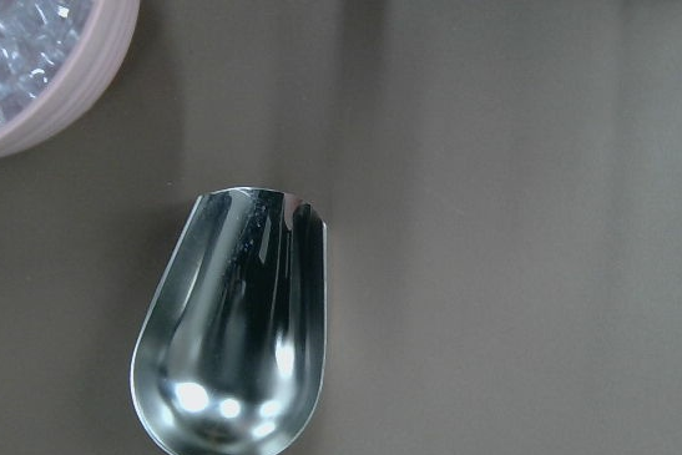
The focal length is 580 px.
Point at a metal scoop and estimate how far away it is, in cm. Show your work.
Pixel: (230, 352)
Opposite edges: (132, 393), (318, 393)
Apparent span = 318 - 132 = 186 px
Physical span ≈ 9.3 cm
Distance from the camera = focal length · physical span / apparent span = 580 · 9.3 / 186 = 29.0 cm
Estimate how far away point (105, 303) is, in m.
0.330
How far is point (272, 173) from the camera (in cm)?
31.9
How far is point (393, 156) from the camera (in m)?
0.315
